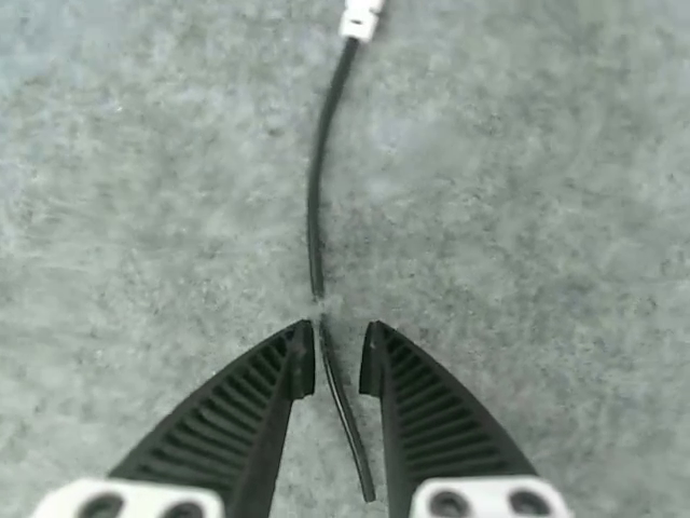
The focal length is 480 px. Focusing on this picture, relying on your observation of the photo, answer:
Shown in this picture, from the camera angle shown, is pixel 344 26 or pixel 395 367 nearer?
pixel 395 367

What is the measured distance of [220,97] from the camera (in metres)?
0.132

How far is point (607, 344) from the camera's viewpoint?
0.475ft

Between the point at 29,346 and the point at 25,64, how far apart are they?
7.5 centimetres

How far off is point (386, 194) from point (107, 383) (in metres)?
0.093

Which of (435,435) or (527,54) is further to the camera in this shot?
(527,54)

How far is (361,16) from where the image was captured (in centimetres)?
13.2

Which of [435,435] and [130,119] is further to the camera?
[130,119]

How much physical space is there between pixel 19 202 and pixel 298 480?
107 millimetres

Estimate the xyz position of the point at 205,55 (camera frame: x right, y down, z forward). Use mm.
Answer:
(-40, -55, 131)

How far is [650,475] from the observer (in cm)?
14.8

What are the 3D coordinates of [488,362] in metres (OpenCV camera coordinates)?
(0.039, 0.030, 0.142)

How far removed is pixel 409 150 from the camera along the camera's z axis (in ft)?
0.450

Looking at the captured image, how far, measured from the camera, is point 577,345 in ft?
0.472

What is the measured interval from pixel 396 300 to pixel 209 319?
2.07 inches

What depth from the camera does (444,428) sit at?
3.61 inches

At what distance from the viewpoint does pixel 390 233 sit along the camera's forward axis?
0.138 m
